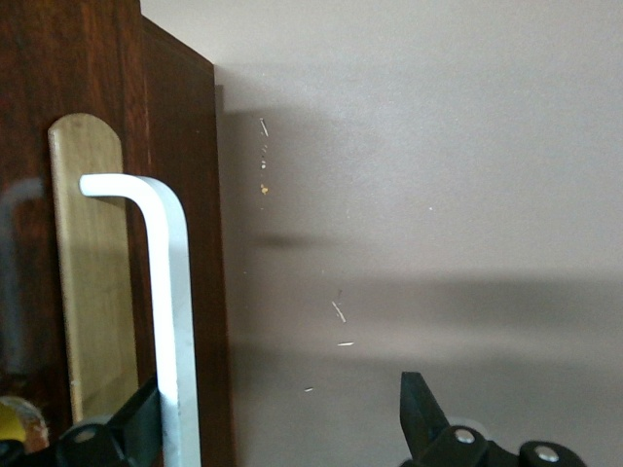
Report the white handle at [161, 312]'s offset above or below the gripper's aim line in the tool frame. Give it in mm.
41 millimetres up
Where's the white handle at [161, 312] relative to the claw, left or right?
left
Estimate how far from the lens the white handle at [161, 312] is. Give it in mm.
124 millimetres
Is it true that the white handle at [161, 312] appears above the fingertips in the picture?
yes
